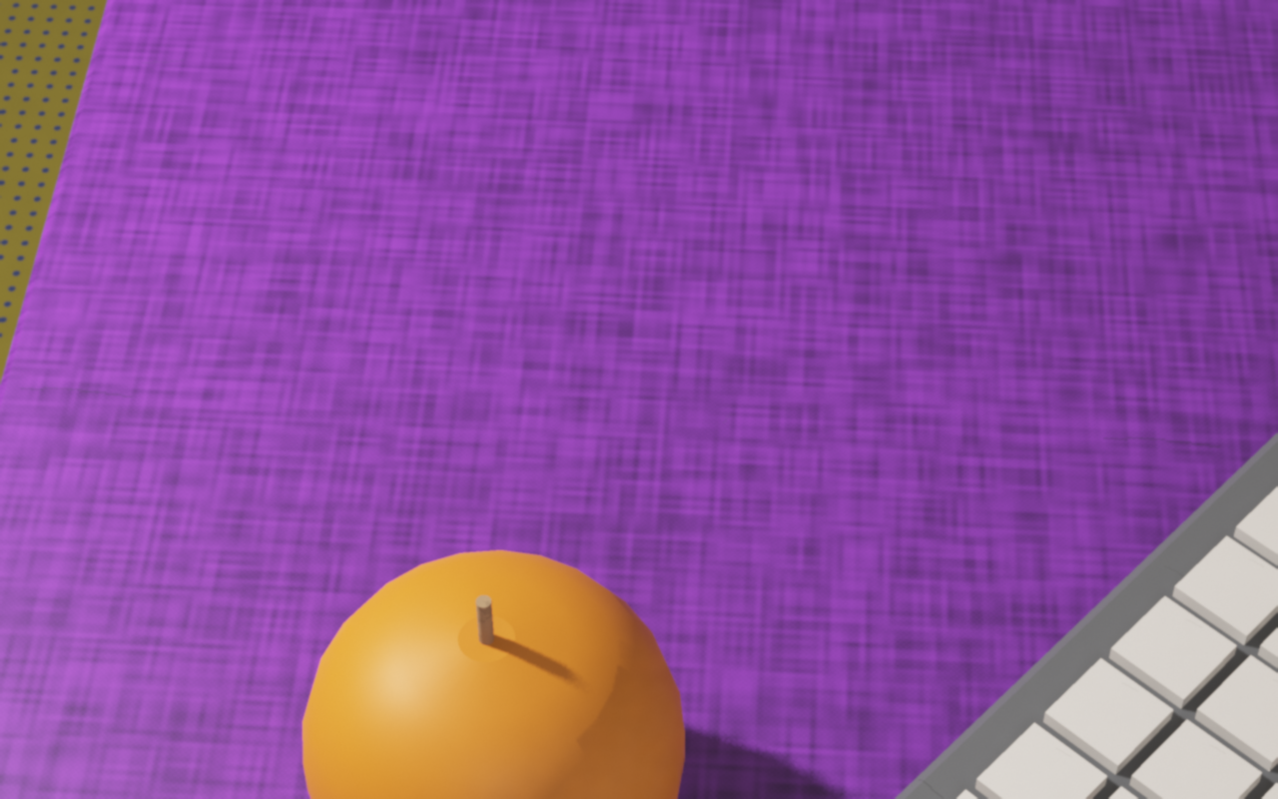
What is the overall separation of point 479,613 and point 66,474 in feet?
0.455

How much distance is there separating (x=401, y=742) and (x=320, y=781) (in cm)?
2.1

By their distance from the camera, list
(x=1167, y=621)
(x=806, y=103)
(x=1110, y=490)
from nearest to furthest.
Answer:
1. (x=1167, y=621)
2. (x=1110, y=490)
3. (x=806, y=103)

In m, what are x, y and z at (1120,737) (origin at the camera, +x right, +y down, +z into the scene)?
(0.084, 0.059, 0.487)

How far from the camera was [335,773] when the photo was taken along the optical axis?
0.452m

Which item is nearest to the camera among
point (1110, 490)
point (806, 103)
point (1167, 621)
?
point (1167, 621)

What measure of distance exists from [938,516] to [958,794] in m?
0.073

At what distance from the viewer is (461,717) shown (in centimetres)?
44.2

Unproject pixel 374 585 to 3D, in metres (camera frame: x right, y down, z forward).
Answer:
(-0.050, 0.035, 0.530)

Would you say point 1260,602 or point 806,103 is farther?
point 806,103

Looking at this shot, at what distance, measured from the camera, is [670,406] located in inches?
22.01

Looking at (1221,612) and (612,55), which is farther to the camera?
(612,55)

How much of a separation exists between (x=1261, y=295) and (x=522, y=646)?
206 millimetres

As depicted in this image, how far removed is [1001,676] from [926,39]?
17.4cm

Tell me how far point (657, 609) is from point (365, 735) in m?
0.093

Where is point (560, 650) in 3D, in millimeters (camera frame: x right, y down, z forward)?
(-13, 41, 450)

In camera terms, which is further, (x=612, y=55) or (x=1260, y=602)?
(x=612, y=55)

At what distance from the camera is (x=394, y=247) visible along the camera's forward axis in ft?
1.929

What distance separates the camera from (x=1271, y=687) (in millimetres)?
494

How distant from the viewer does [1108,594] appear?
0.513 meters

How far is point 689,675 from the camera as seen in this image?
0.517m

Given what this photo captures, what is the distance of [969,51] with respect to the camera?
2.055 feet

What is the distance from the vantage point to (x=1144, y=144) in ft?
1.992
